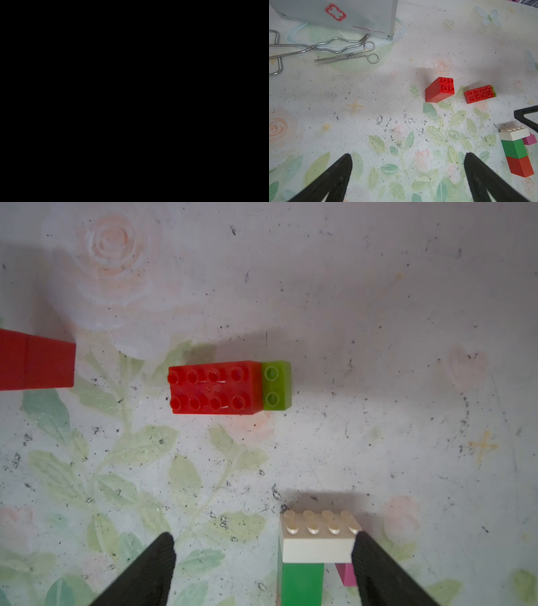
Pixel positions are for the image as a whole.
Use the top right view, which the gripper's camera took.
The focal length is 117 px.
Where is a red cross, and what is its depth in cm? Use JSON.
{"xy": [335, 12], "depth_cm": 24.3}
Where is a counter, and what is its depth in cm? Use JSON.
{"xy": [355, 102], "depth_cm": 25.5}
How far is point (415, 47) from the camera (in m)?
0.330
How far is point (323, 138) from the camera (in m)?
0.224
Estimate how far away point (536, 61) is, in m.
0.444
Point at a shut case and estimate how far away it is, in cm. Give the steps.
Position in the image: (364, 18)
Edges: (280, 17), (395, 17)
Size in pixels = 395 - 280 = 115 px
Physical size ≈ 25.7 cm
Depth = focal length · physical size / size in pixels = 117 · 25.7 / 115 = 26.1 cm
